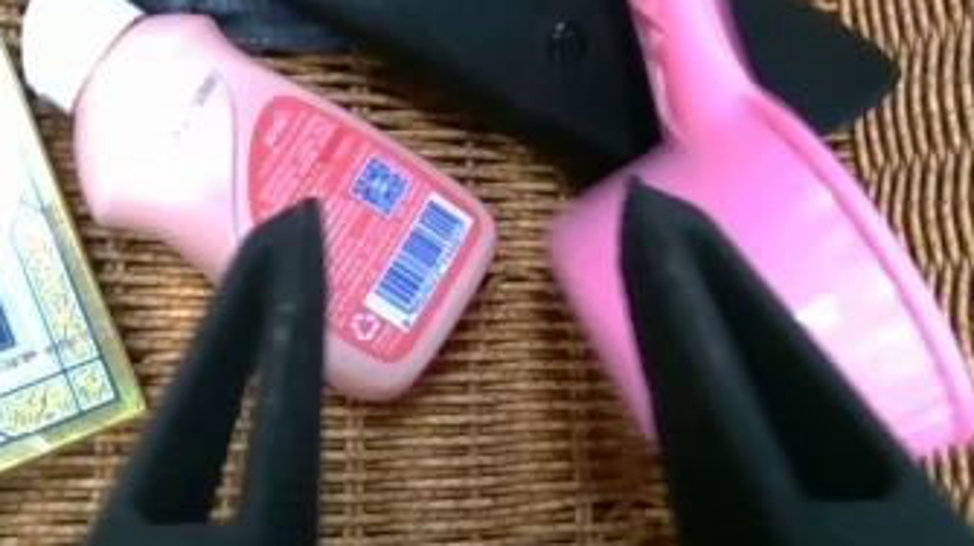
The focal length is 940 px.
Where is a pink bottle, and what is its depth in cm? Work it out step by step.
Position in the image: (216, 143)
Opposite edges: (23, 36), (456, 325)
Span in pixels = √((456 − 23)² + (325 − 36)²) = 521 px
Actual span ≈ 11.3 cm
Distance = focal length × actual span ÷ span in pixels = 940 × 11.3 ÷ 521 = 20.4 cm
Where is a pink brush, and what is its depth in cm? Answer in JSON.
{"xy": [830, 248], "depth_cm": 16.0}
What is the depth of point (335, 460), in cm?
23.0
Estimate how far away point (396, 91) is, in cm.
24.5
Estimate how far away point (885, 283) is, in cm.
15.7
